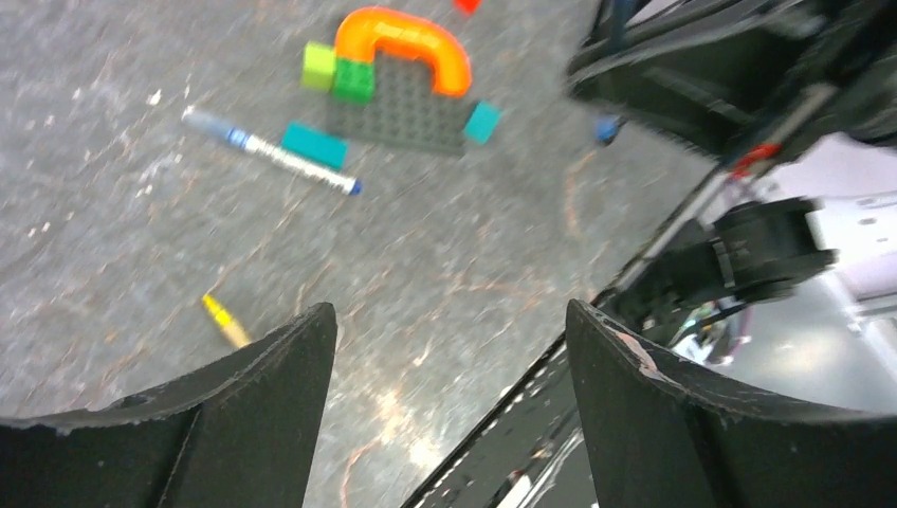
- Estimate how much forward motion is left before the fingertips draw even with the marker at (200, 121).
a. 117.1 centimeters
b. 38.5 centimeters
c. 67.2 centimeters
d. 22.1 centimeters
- d. 22.1 centimeters
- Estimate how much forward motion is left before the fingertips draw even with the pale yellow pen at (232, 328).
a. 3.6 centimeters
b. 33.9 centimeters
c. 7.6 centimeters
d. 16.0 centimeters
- c. 7.6 centimeters
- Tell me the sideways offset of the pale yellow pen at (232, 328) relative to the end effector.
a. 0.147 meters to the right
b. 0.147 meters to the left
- b. 0.147 meters to the left
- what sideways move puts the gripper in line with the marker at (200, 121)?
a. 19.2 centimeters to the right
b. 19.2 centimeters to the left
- b. 19.2 centimeters to the left
